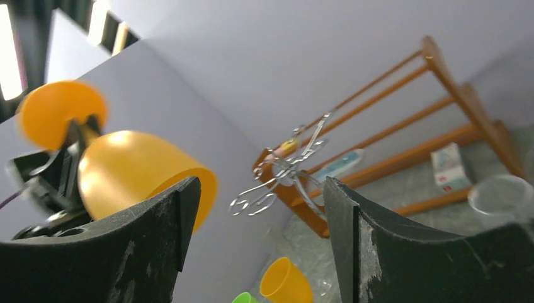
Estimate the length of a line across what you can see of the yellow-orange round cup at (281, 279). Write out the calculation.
Real size ≈ 9.6 cm
Edge pixels: (261, 279), (306, 279)
Size in the image = 306 − 261 = 45 px
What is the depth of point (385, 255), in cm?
6.9
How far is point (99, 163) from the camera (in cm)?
19.1
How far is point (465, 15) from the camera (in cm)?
50.4
